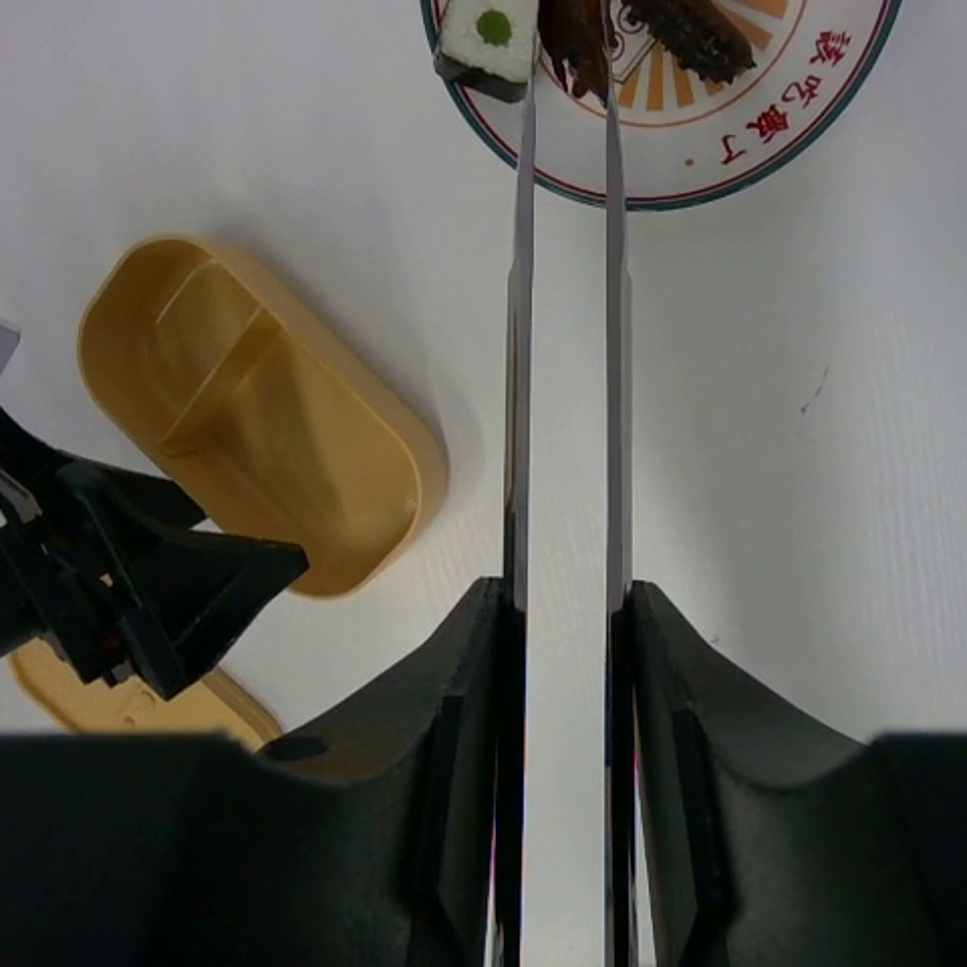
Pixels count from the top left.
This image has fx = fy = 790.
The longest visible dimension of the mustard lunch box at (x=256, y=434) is 0.19 meters.
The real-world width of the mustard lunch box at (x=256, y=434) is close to 0.11 meters.
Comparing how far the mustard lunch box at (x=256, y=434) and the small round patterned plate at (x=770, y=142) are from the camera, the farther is the mustard lunch box.
